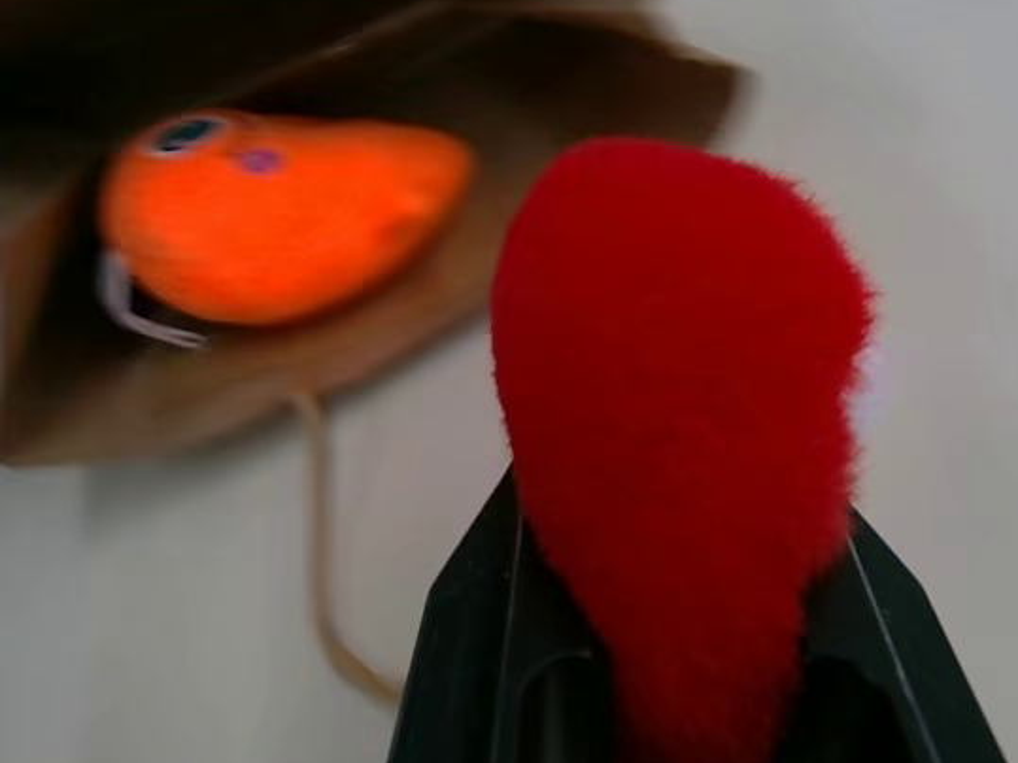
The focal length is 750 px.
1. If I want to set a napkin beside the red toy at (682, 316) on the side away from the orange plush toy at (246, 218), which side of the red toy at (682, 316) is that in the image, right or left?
right
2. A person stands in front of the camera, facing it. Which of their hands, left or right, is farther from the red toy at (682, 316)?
right
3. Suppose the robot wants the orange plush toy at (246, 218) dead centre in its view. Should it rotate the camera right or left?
left
